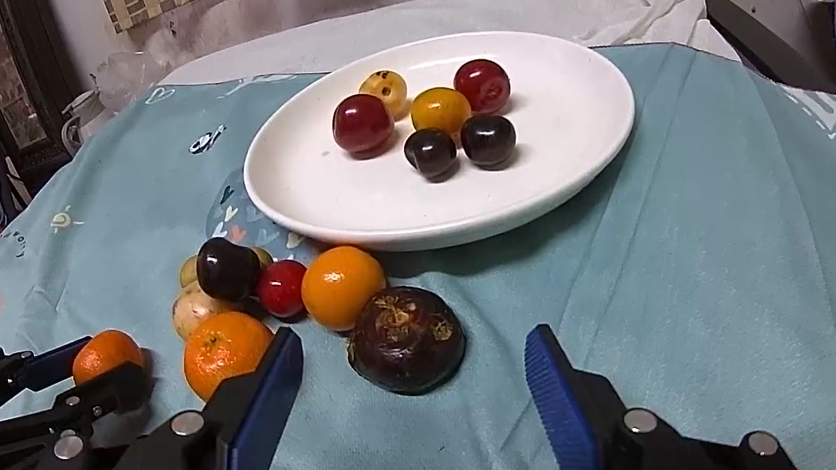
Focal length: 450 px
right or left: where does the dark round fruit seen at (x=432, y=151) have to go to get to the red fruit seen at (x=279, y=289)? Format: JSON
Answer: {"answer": "left"}
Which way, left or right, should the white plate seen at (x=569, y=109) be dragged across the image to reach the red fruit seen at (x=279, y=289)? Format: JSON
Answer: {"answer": "left"}
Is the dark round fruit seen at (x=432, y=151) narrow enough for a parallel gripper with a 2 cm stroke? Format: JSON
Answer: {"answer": false}
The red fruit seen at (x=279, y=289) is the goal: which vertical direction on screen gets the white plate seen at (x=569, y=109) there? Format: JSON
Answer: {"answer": "down"}
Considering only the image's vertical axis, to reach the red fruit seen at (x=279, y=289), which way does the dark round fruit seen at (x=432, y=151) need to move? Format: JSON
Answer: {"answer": "down"}
